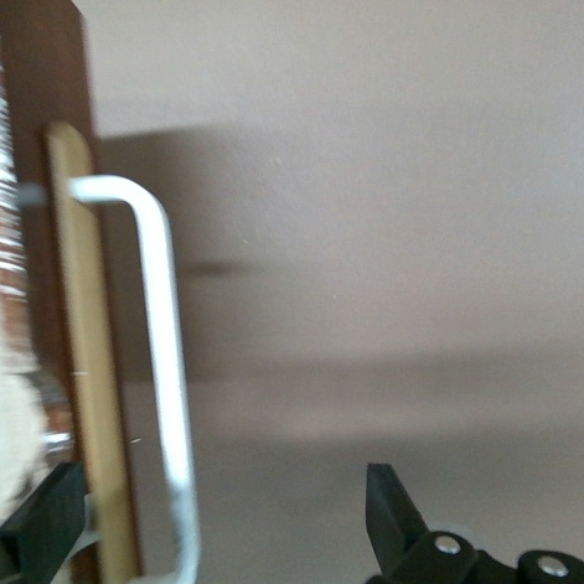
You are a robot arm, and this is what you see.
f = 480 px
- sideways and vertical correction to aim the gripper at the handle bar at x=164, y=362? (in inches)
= left by 1.0, then up by 1.3
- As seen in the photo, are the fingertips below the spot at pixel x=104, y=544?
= no
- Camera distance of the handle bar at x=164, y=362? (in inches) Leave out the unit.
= 7.2
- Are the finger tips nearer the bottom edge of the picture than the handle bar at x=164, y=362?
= yes
